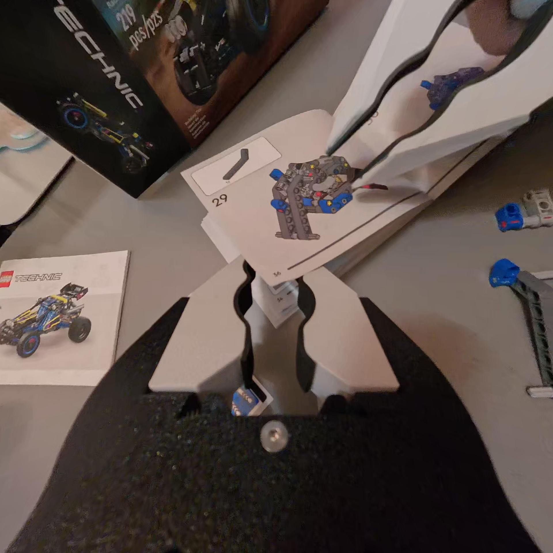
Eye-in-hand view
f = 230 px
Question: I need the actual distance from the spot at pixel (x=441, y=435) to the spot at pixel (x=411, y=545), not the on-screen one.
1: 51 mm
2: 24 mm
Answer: 2

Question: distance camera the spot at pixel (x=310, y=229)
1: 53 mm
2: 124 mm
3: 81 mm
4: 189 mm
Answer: 2

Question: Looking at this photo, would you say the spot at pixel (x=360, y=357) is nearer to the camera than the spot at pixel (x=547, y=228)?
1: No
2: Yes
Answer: 2

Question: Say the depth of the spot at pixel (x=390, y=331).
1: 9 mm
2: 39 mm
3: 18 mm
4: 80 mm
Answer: 4

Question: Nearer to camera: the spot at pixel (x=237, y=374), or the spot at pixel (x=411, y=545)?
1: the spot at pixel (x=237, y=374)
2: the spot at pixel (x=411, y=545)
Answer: 2

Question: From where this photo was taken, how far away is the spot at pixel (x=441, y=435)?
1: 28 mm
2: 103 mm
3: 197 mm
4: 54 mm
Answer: 4

